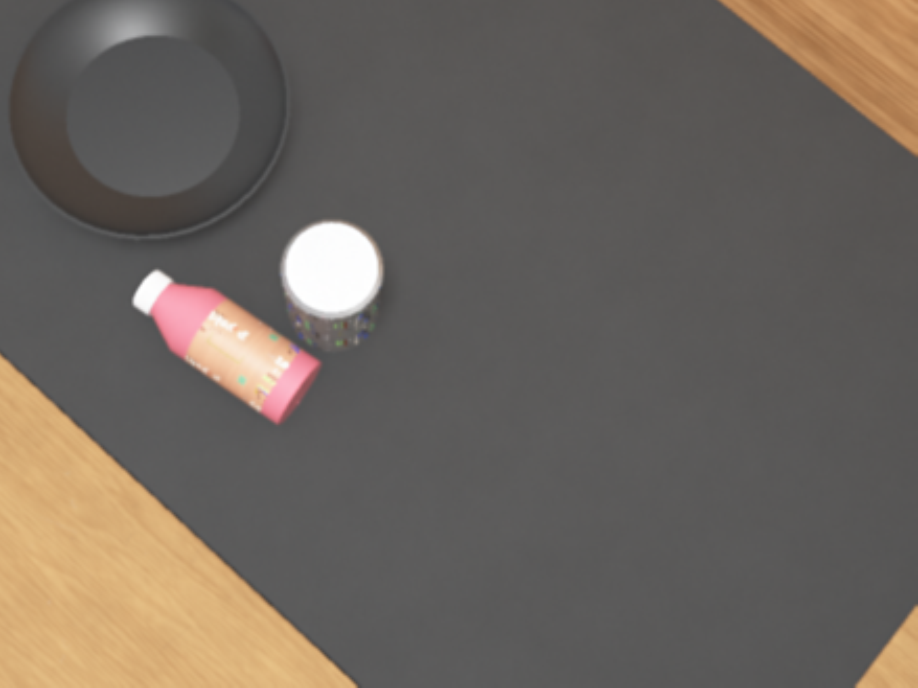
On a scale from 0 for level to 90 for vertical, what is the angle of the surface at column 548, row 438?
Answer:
0 deg
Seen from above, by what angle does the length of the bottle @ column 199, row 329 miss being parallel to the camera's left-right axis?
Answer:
34 deg
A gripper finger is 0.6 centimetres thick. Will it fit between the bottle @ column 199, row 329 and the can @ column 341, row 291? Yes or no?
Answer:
yes
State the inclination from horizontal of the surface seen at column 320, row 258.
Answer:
0 deg
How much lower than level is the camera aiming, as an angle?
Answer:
78 deg
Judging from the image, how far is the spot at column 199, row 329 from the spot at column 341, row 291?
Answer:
12.1 centimetres
